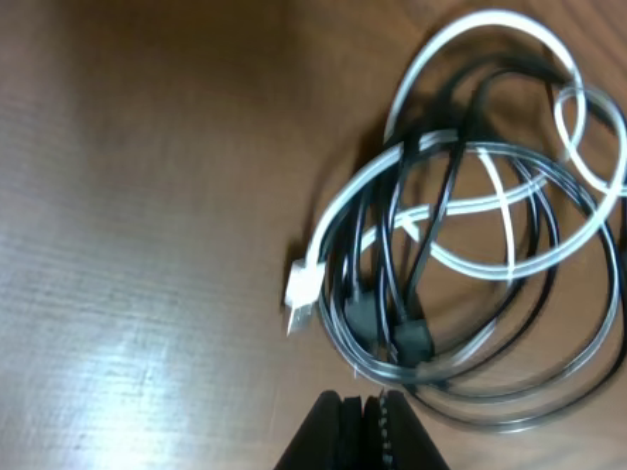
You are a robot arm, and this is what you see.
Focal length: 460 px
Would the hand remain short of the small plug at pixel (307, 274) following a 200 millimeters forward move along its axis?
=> No.
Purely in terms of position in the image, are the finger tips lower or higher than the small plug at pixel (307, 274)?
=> The finger tips are lower in the image.
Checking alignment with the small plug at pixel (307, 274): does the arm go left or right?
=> Hmm, left.
